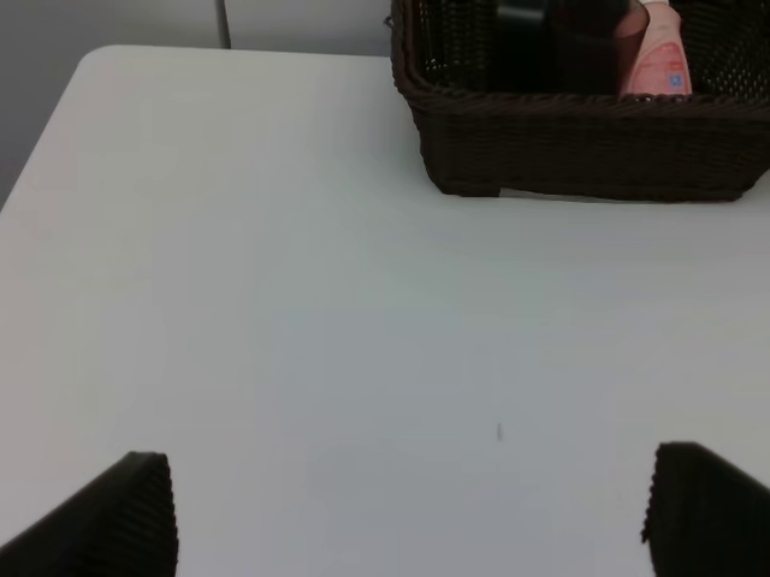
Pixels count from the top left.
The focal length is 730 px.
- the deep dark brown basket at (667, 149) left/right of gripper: right
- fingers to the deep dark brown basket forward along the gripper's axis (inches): 15.0
